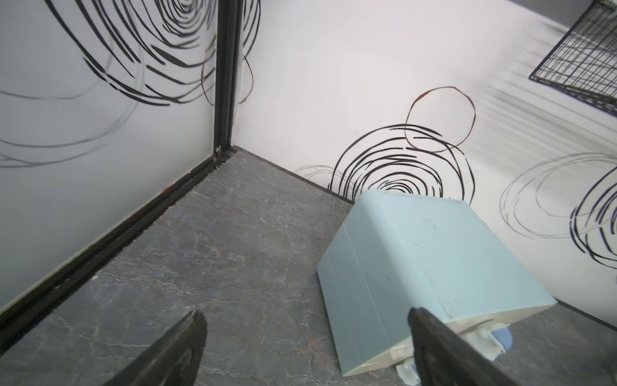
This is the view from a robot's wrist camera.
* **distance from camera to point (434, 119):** 16.3 inches
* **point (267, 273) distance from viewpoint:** 12.4 inches
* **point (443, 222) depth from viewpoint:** 9.5 inches
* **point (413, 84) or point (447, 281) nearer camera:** Point (447, 281)
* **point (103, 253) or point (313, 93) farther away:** Point (313, 93)
